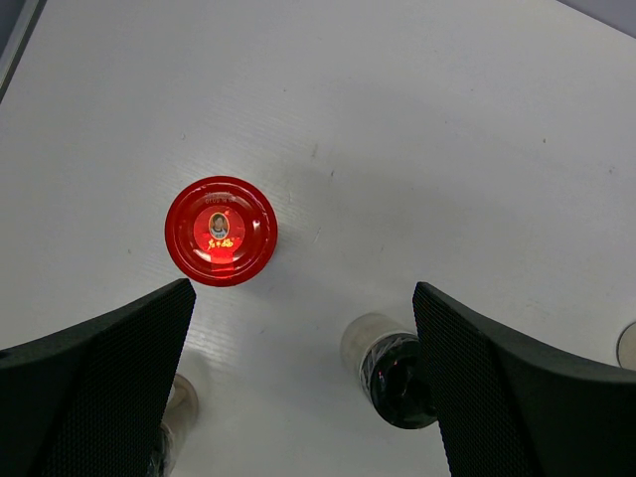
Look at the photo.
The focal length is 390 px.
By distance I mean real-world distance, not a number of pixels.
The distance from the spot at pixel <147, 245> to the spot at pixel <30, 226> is 10 cm.
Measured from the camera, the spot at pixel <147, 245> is 35 cm away.
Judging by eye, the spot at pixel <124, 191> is 35 cm from the camera.
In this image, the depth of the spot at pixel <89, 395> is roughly 8 cm.
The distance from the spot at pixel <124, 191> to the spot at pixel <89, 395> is 30 cm.
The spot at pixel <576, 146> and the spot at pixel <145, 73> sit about 43 cm from each other.
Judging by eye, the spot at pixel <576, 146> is 40 cm from the camera.
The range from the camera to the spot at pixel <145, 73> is 36 cm.
